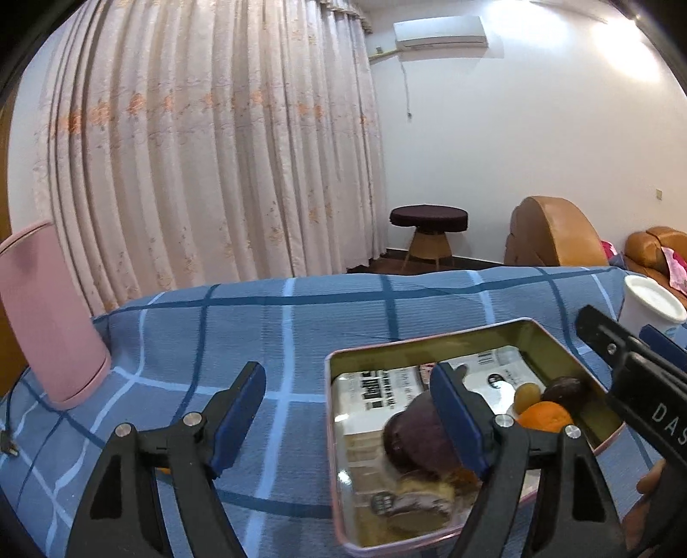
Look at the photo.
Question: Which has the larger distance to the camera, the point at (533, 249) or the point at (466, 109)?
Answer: The point at (466, 109).

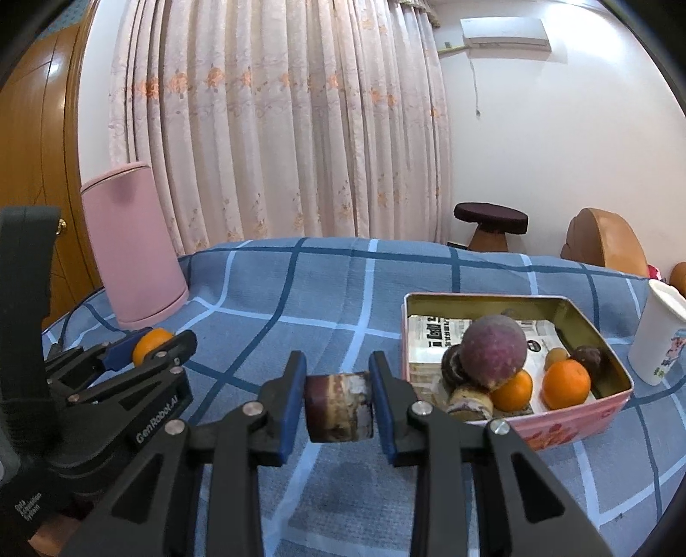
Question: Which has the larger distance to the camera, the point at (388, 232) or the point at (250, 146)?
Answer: The point at (388, 232).

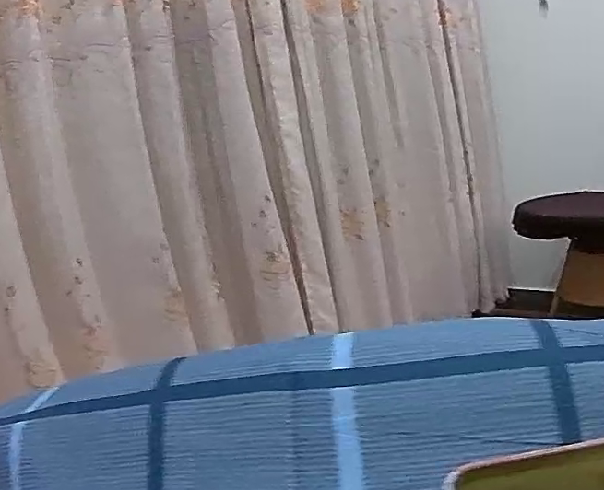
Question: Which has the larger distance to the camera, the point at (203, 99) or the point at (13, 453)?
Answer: The point at (203, 99).

